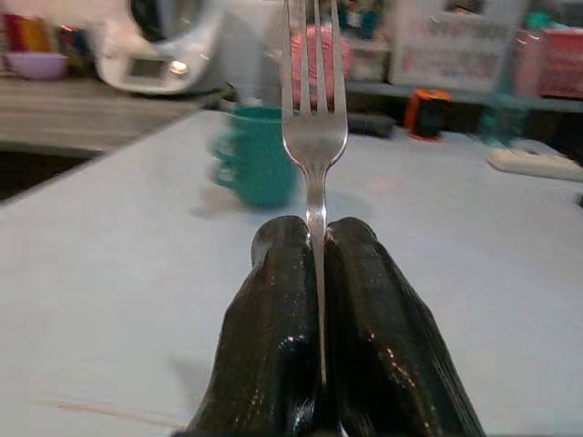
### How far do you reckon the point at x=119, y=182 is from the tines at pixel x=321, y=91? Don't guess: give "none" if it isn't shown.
about 0.372 m

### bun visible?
no

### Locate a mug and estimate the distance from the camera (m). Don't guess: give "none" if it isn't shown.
x=257, y=153, 0.346 m

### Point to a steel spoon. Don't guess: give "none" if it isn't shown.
none

